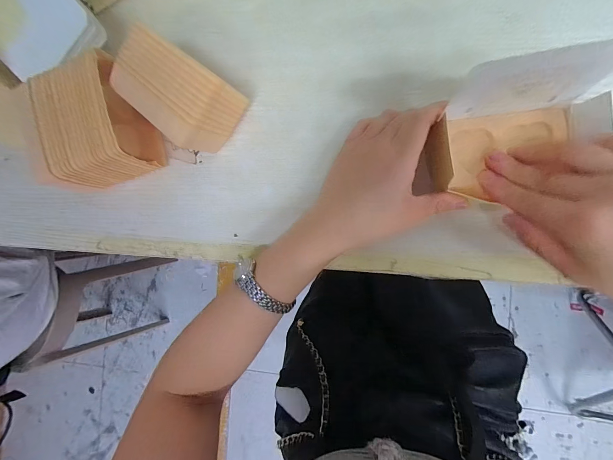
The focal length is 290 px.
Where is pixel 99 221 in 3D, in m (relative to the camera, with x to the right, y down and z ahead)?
(-0.230, -0.009, 0.321)

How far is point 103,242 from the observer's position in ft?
1.044

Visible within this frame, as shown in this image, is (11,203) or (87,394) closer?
(11,203)

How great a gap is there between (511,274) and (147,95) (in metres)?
0.344

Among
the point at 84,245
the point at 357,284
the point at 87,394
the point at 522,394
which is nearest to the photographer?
the point at 84,245

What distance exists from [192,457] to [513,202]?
0.699m

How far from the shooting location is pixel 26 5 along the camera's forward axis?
0.306 m

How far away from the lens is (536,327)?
0.896 meters

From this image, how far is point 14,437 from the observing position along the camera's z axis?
3.656ft

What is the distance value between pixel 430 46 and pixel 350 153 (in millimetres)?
132

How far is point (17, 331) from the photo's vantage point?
57.8 centimetres

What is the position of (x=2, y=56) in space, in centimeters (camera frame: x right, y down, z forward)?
(-29.5, -16.8, 28.1)

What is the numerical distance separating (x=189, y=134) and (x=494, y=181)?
252 millimetres

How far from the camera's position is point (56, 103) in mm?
256

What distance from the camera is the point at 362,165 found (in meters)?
0.229

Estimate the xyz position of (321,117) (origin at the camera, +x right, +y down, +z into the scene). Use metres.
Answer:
(0.015, -0.110, 0.284)

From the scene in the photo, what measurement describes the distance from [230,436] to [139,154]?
1.110 m

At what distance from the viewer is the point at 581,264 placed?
182mm

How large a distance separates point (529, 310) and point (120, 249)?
3.580 ft

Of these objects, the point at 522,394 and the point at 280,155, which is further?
the point at 522,394

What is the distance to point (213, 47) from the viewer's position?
1.001 feet

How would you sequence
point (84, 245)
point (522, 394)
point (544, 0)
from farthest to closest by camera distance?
point (522, 394), point (84, 245), point (544, 0)

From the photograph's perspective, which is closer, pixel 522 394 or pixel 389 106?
pixel 389 106
